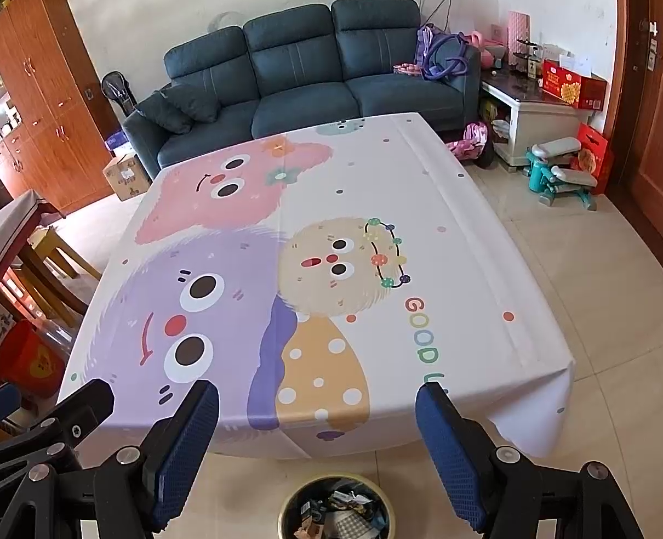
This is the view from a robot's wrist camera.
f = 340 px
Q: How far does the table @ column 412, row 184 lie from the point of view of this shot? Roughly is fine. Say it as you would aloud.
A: Fifty-three centimetres.
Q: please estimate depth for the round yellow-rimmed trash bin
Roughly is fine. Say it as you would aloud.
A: Sixty-one centimetres.
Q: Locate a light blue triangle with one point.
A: Not in the image.
